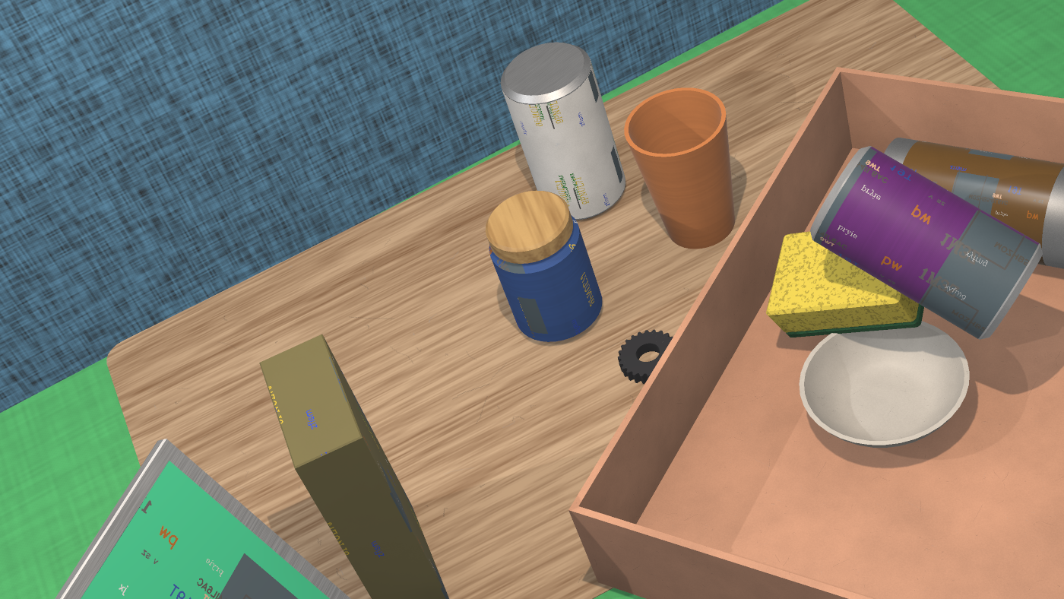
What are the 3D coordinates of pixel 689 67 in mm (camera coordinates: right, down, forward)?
(126, -186, 1296)

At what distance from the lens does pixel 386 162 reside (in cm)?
153.2

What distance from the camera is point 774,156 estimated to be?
47.15 inches

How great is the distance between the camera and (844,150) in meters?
1.17

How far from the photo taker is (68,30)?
1.32m

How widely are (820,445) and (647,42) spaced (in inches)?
26.69

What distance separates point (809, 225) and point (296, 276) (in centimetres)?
39.4

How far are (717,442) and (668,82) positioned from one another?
1.225 feet

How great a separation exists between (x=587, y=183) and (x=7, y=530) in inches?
18.91

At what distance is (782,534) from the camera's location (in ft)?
3.17

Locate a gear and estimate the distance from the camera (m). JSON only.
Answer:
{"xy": [638, 350], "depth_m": 1.091}

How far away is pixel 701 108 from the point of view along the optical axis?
112.3 cm

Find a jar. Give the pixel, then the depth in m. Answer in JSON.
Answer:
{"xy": [543, 266], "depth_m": 1.069}

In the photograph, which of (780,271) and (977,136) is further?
(977,136)

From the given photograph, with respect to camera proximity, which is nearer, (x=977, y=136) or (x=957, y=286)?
(x=957, y=286)

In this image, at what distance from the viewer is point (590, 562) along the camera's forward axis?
0.96 m

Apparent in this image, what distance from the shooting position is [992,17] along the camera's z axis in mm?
1243

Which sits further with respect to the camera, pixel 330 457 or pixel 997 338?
pixel 997 338

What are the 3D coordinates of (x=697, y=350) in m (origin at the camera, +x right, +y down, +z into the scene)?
(0.105, 0.032, 1.021)
